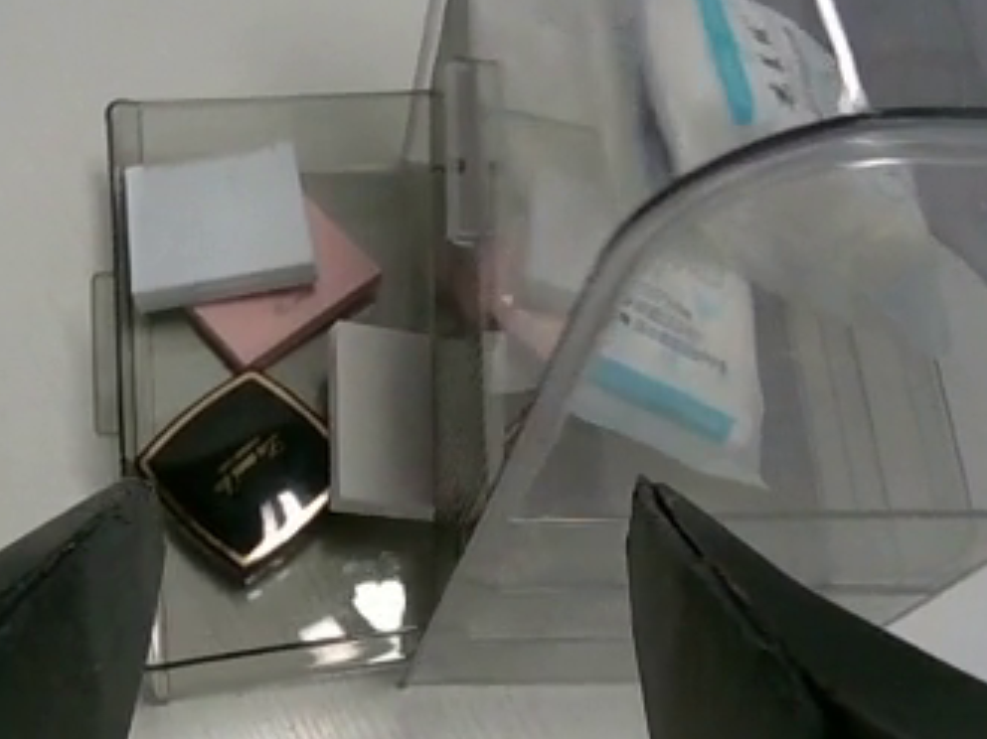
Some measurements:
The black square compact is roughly 7cm across.
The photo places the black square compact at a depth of 44cm.
